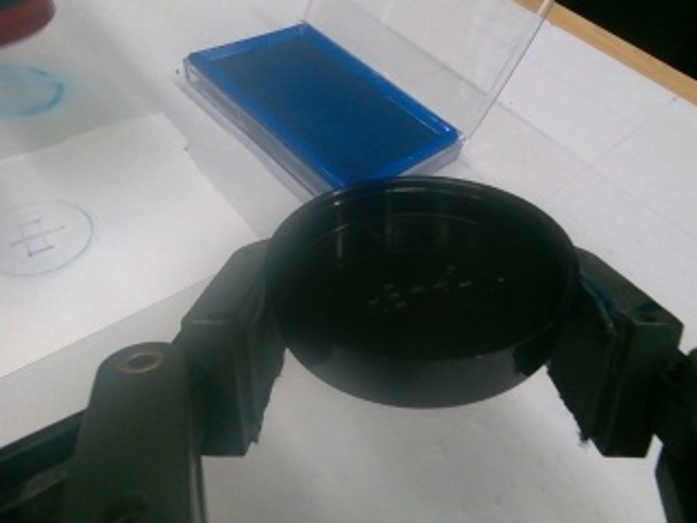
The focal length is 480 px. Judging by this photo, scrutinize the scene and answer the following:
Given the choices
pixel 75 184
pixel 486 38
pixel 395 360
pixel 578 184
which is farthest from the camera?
pixel 578 184

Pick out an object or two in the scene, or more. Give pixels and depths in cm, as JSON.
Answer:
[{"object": "round black cap", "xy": [423, 297], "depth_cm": 9.9}]

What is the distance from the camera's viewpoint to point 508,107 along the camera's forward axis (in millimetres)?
305

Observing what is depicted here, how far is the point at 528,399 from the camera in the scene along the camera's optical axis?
18.0 centimetres

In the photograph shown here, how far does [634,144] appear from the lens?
0.30 meters

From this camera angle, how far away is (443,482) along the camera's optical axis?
157mm

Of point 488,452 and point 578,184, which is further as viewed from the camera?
point 578,184

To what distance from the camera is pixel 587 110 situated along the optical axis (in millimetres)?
318

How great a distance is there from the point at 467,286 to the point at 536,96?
0.887 feet

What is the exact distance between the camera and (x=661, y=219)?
25.8 centimetres

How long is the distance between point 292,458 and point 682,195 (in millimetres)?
272

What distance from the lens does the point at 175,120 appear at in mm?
251

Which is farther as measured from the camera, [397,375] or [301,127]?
[301,127]

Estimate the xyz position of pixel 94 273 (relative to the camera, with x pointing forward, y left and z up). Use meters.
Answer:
(0.189, 0.099, -0.005)

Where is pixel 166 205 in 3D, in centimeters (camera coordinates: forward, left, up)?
(21.5, 8.1, 2.5)

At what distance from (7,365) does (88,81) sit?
0.17 m

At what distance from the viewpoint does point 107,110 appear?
0.817 feet

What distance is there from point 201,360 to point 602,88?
1.219 feet
